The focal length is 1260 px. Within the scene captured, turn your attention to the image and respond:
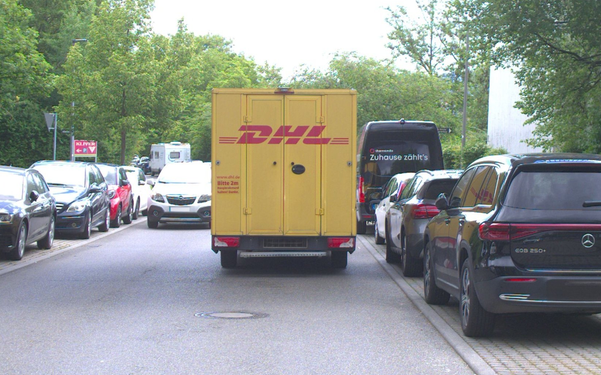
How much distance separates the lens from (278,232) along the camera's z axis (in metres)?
17.6

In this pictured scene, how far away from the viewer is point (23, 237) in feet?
64.9

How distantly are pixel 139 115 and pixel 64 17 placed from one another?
24.7 metres

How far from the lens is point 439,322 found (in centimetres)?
1271

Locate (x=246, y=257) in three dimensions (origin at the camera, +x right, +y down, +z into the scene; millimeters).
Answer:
(-761, 978, 17655)

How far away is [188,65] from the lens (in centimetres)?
4182

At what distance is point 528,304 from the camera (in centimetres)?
1041

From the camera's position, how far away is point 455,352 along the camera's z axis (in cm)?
1063

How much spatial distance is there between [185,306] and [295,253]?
371 cm

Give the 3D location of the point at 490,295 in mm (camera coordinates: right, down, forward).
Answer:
(1636, 930, 10873)

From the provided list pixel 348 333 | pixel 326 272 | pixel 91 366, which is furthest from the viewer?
pixel 326 272

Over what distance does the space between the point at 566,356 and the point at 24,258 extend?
11811mm

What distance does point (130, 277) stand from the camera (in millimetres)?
17876

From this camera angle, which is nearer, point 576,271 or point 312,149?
point 576,271

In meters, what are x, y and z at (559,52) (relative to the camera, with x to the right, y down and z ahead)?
(5.96, -3.08, 29.02)

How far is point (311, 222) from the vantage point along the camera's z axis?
57.8ft

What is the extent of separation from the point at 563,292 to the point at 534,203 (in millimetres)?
823

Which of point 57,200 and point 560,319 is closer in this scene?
point 560,319

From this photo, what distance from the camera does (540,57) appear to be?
28155 mm

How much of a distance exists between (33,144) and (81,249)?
38.7 meters

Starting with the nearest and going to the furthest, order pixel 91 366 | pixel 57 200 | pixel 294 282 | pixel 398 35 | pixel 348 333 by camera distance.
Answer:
pixel 91 366, pixel 348 333, pixel 294 282, pixel 57 200, pixel 398 35

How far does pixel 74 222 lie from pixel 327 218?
31.1ft
